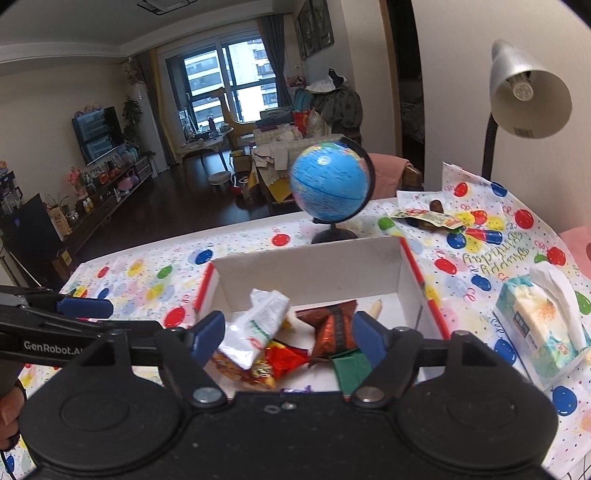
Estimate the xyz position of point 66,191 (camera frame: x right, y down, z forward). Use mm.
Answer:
(-2601, -698, 2360)

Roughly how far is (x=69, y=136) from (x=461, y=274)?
153.40 inches

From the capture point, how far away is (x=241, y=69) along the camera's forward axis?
154.51 inches

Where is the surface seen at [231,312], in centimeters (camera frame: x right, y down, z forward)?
(-9.6, 10.0, 43.9)

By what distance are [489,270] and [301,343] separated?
353mm

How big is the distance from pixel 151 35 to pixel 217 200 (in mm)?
3284

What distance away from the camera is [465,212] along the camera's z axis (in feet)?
1.706

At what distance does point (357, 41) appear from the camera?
5.001 feet

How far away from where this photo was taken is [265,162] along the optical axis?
1913mm

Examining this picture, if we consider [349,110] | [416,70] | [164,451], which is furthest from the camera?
[416,70]

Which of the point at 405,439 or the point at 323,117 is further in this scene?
the point at 323,117

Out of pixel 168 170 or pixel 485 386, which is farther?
pixel 168 170

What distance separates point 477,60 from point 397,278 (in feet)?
2.453

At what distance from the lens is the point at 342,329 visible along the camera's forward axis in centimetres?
32.1

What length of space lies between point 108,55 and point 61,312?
184.20 inches

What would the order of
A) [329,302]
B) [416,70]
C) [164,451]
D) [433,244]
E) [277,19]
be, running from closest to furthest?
[164,451], [329,302], [433,244], [277,19], [416,70]

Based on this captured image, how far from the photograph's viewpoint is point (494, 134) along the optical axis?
1.358 ft

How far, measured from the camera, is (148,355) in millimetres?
77

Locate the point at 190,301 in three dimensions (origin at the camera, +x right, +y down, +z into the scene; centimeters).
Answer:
(-18.5, 9.2, 48.3)

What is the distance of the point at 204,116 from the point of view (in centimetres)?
433.1

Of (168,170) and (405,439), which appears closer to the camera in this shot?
(405,439)

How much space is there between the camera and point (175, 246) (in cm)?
66.2

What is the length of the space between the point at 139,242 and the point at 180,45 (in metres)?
3.669
